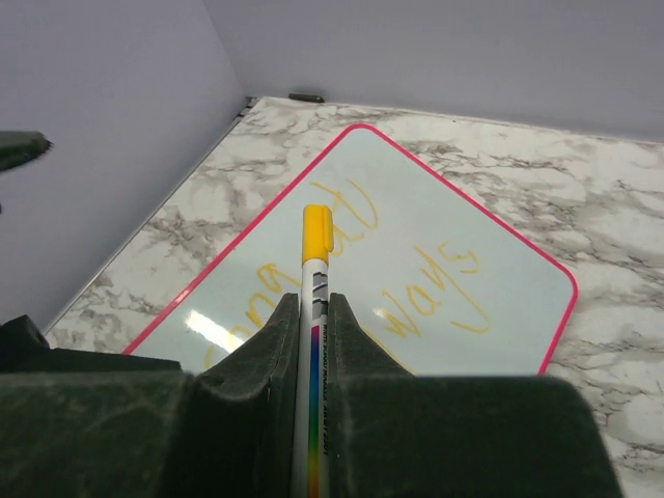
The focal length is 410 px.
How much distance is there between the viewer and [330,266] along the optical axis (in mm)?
375

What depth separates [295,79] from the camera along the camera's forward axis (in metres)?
0.78

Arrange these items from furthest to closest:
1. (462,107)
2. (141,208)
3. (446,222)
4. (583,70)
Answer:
(141,208)
(462,107)
(583,70)
(446,222)

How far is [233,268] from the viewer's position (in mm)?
356

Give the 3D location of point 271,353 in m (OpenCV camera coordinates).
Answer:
(-0.014, 0.023, 0.092)

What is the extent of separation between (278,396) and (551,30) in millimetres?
599

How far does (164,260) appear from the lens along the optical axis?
618 mm

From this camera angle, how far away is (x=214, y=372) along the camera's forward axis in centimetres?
8.1

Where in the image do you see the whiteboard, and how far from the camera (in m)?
[488, 260], 0.411 m

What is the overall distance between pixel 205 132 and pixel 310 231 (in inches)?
28.28

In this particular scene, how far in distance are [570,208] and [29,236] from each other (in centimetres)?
74.0

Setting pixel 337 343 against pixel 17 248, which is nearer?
pixel 337 343

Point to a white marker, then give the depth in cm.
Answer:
(316,312), 13.4 cm

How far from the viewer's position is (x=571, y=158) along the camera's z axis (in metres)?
0.56

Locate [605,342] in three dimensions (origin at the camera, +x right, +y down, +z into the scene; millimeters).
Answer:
(271, 92, 404)

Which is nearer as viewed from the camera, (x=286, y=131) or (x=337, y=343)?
(x=337, y=343)

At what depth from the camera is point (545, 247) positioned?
484mm

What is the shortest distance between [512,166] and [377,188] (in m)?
0.26

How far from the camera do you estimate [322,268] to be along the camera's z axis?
0.518 ft
